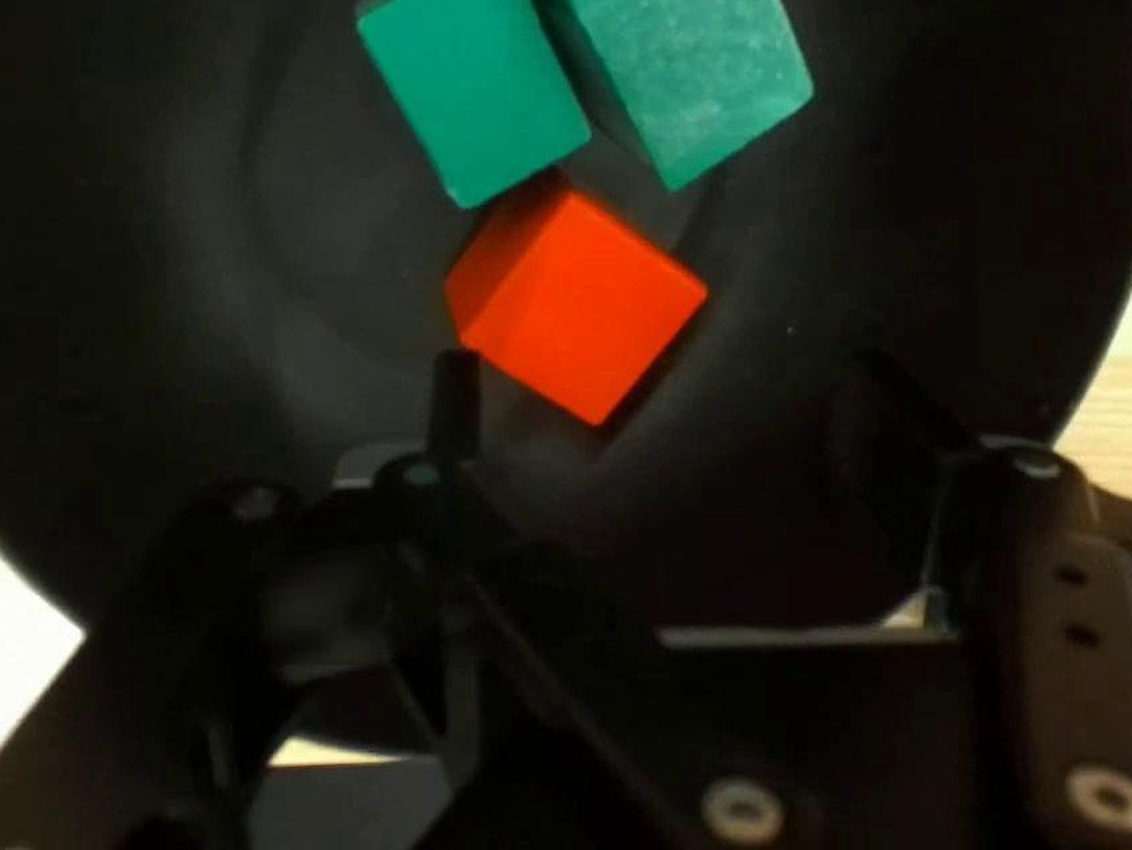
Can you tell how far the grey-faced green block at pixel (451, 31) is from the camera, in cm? 14.1
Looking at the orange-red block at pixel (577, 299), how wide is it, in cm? 4.1
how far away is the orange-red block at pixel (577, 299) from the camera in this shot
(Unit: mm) 167
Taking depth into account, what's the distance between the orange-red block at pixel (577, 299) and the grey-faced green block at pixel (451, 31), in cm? 4.9
